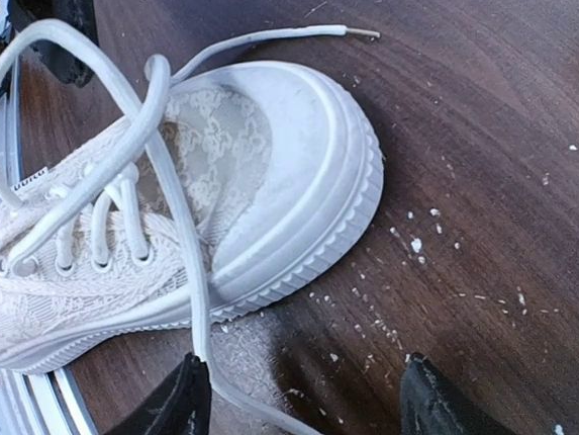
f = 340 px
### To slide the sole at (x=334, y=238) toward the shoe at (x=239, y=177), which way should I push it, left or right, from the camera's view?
Left

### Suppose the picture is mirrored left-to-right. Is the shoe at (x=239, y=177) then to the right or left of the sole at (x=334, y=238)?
Right

